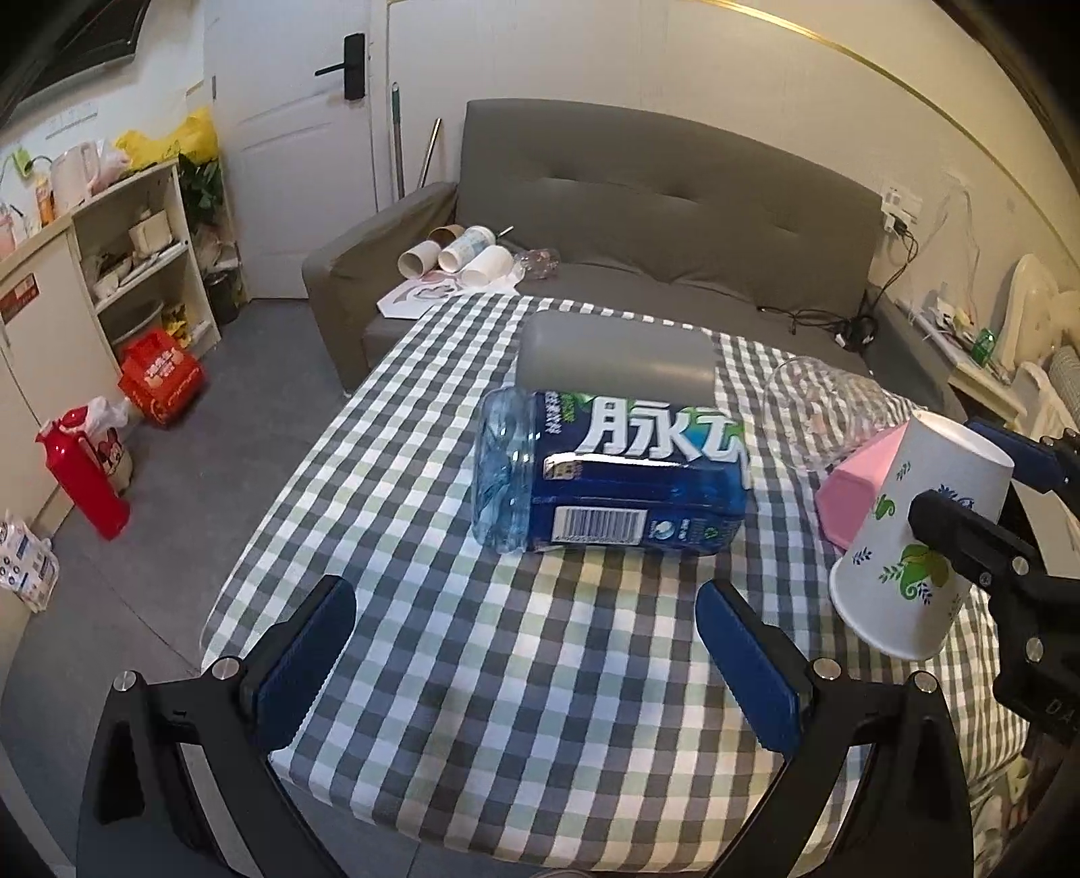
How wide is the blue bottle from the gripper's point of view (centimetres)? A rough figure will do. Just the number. 6
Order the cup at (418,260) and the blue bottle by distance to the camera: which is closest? blue bottle
